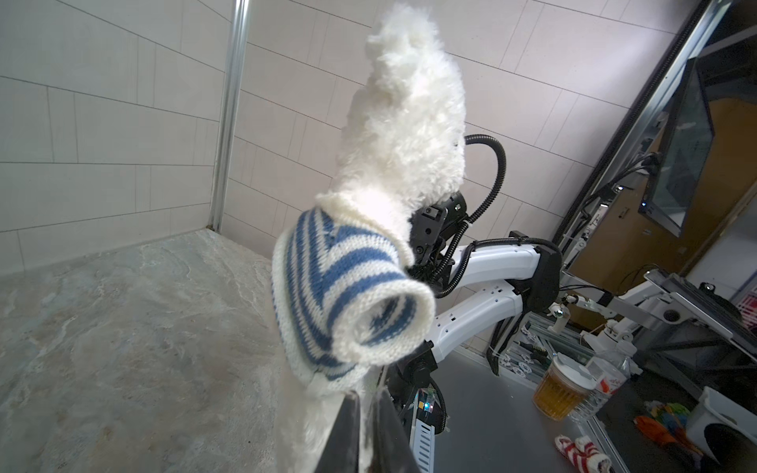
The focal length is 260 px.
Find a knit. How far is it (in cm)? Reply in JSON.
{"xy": [353, 311], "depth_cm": 12.1}
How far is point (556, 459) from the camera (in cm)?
56.6
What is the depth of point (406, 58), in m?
0.146
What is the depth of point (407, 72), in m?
0.148
